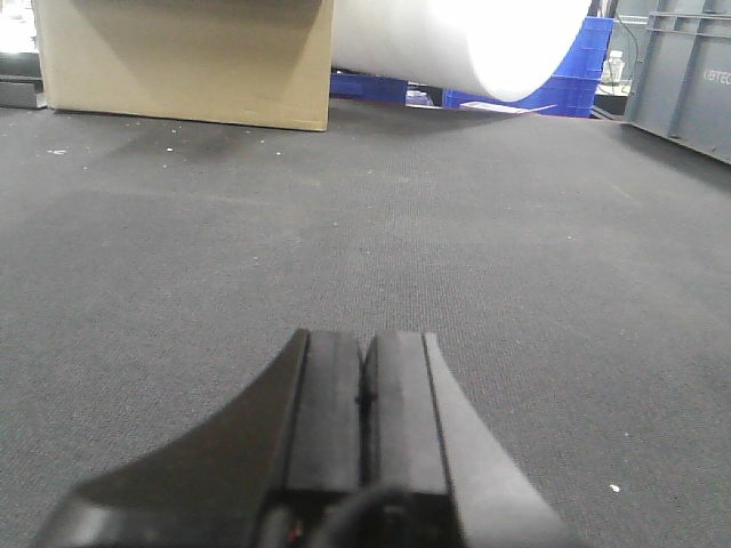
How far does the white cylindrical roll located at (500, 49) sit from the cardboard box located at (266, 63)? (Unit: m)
0.432

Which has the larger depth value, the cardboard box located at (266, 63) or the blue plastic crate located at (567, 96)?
blue plastic crate

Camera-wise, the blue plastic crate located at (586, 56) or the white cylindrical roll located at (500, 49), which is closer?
white cylindrical roll

